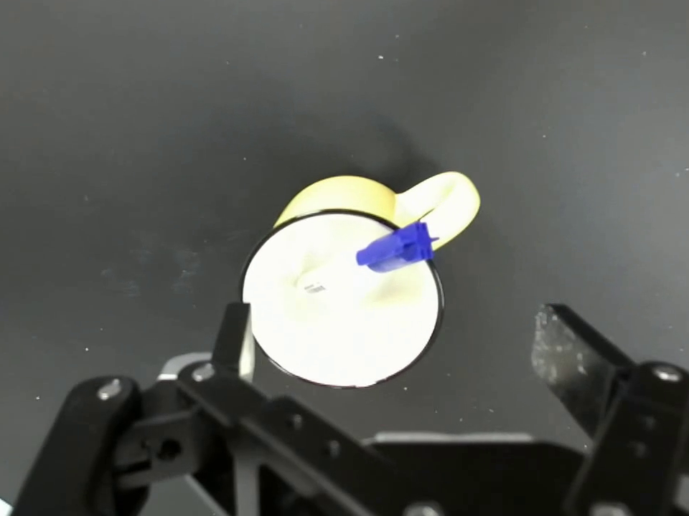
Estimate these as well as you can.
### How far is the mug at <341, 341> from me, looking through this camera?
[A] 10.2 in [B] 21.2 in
A

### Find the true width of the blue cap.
0.6 in

